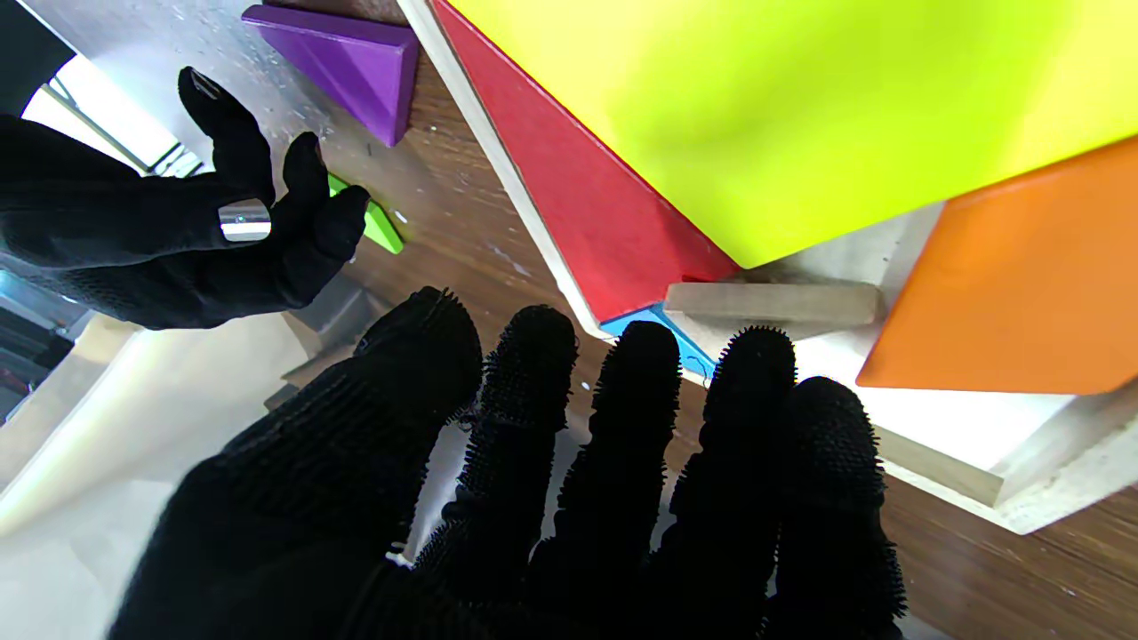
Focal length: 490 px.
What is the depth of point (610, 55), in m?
0.087
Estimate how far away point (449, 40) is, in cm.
11.3
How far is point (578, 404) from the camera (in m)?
0.446
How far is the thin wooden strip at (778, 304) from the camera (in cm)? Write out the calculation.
Real span ≈ 5.3 cm
Edges: (665, 304), (879, 304)
Span in pixels = 879 − 665 = 214 px
Distance = focal length × real span / span in pixels = 490 × 5.3 / 214 = 12.1 cm
